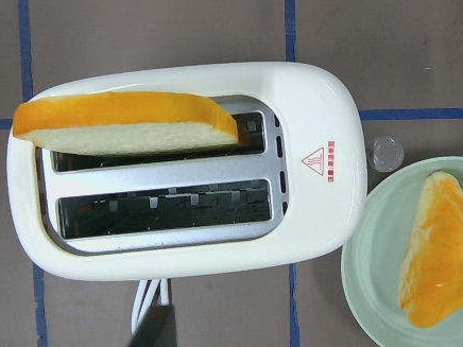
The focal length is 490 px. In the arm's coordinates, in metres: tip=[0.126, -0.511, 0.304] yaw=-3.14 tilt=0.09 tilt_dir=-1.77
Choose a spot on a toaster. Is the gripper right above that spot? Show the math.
Toaster: at (273, 200)
Going straight down, the gripper lands at: (302, 223)
Gap right in the picture ≈ -0.017 m
Gap up in the picture ≈ 0.015 m
Picture right, in the arm's axes = (cos(yaw), sin(yaw)) = (cos(-3.14), sin(-3.14)) = (-1.000, -0.002)
Picture up, in the arm's axes = (-sin(yaw), cos(yaw)) = (0.002, -1.000)
Move = gap right × picture right + gap up × picture up = -0.017 × (-1.000, -0.002) + 0.015 × (0.002, -1.000) = (0.017, -0.015) m
Target = tip + move = (0.126, -0.511) + (0.017, -0.015) = (0.143, -0.526) m
Length of the move = √(0.017² + (-0.015)²) = 0.023 m
Lined up (within 0.02 m)? 0.023 ≥ 0.02, so no
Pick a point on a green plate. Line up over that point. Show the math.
Green plate: at (374, 253)
Going straight down, the gripper lands at: (302, 223)
Gap right in the picture ≈ 0.075 m
Gap up in the picture ≈ -0.063 m
Picture right, in the arm's axes = (cos(yaw), sin(yaw)) = (cos(-3.14), sin(-3.14)) = (-1.000, -0.002)
Picture up, in the arm's axes = (-sin(yaw), cos(yaw)) = (0.002, -1.000)
Move = gap right × picture right + gap up × picture up = 0.075 × (-1.000, -0.002) + (-0.063) × (0.002, -1.000) = (-0.075, 0.063) m
Target = tip + move = (0.126, -0.511) + (-0.075, 0.063) = (0.051, -0.448) m
Length of the move = √((-0.075)² + 0.063²) = 0.098 m
Already lined up (within 0.02 m)? 0.098 ≥ 0.02, so no
